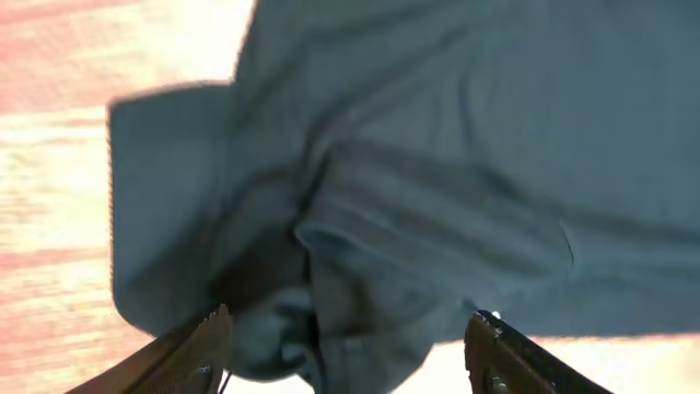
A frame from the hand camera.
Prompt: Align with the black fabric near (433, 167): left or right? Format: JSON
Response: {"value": "right"}

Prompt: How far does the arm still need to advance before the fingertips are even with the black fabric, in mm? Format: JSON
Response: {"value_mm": 143}

